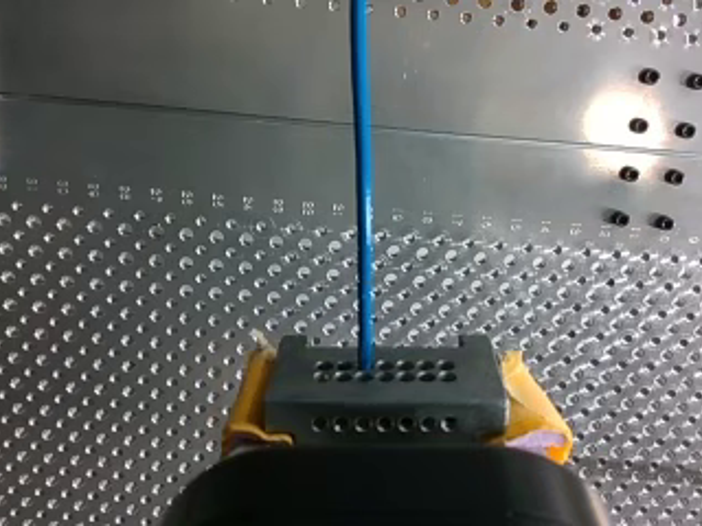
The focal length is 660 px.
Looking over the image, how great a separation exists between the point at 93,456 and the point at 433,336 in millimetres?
269

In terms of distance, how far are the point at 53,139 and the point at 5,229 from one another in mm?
71

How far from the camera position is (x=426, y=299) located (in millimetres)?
456

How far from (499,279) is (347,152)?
135 mm

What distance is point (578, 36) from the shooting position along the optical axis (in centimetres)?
40.6

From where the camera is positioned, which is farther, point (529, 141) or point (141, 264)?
point (141, 264)

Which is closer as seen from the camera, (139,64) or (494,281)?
(139,64)

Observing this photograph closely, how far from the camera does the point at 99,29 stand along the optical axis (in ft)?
1.357

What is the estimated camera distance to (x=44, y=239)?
0.452 meters

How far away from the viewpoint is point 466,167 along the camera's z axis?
43.0 centimetres

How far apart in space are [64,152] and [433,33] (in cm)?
24.6

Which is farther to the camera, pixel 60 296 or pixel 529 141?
pixel 60 296

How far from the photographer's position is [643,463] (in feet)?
1.600

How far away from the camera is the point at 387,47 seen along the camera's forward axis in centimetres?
41.1

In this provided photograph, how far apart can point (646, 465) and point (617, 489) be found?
0.094 feet

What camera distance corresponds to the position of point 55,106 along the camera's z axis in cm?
42.7

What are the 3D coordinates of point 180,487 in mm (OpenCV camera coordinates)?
(-129, 170, 502)

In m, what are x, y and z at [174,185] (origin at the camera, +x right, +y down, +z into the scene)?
(-0.116, -0.051, 0.439)

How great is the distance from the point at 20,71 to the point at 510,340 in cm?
36.4

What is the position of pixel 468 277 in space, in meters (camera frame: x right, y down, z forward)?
(0.081, 0.010, 0.451)

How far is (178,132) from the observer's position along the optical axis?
1.409ft
